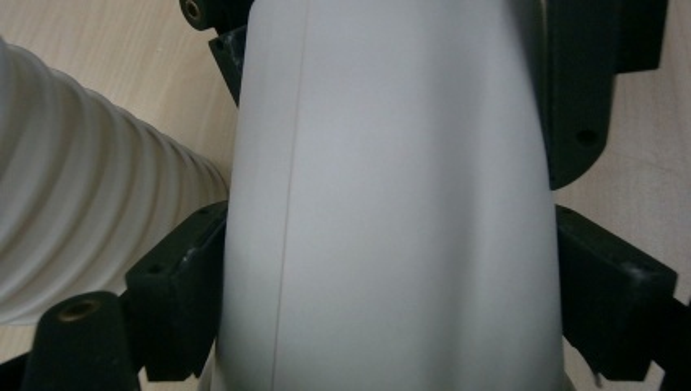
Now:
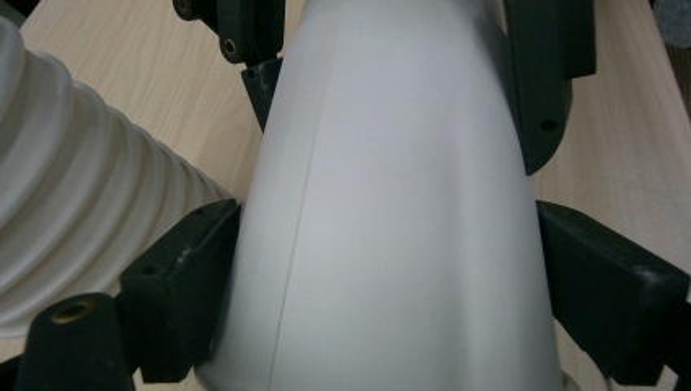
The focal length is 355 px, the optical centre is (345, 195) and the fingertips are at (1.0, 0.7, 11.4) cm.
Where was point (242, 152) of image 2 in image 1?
[210, 103]
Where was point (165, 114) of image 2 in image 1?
[123, 55]
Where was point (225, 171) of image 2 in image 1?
[192, 126]
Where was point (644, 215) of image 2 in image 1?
[654, 200]
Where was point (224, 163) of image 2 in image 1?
[190, 116]
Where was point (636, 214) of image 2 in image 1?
[645, 198]
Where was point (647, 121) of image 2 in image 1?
[673, 89]
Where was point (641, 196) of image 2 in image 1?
[653, 177]
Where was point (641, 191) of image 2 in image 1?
[654, 171]
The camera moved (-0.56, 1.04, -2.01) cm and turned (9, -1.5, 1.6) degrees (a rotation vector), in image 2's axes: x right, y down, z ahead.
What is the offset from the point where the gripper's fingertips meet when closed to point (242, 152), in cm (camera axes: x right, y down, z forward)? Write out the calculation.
Same point in image 1: (210, 103)
Lens distortion: small
With the camera's turn undone = (210, 103) rotated by (-9, 1.5, -1.6) degrees = (222, 165)
Shift in x = 222 - 242 = -20 px
Pixels from centre = 222 - 345 = -123 px
Depth = (focal length × move right - pixels from centre × move ahead) / shift = (355 × (-0.56) - (-123) × (-2.01)) / (-20) = (-198.8 - 247.23) / (-20) = -446.03 / (-20) = 22.3 cm
Right of the camera = (x - centre x) × depth / focal length = (242 - 345) × 22.3 / 355 = -6.5 cm
Down from the camera = (y - centre y) × depth / focal length = (152 - 195) × 22.3 / 355 = -2.7 cm
Offset = (right, down, depth) - fingertips = (-6.5, -2.7, 22.3) - (1.0, 0.7, 11.4) = (-7.5, -3.4, 10.9) cm
Is that point where the fingertips would close? no
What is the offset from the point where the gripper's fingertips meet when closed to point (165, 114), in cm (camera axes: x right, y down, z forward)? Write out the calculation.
Same point in image 1: (123, 55)
Lens distortion: small
With the camera's turn undone = (123, 55) rotated by (-9, 1.5, -1.6) degrees = (143, 123)
Shift in x = 143 - 165 = -22 px
Pixels from centre = 143 - 345 = -202 px
Depth = (focal length × move right - pixels from centre × move ahead) / shift = (355 × (-0.56) - (-202) × (-2.01)) / (-22) = (-198.8 - 406.02) / (-22) = -604.82 / (-22) = 27.5 cm
Right of the camera ≈ -14.1 cm
Down from the camera ≈ -6.3 cm
Offset = (right, down, depth) - fingertips = (-14.1, -6.3, 27.5) - (1.0, 0.7, 11.4) = (-15.1, -7.0, 16.1) cm
Is that point where the fingertips would close? no
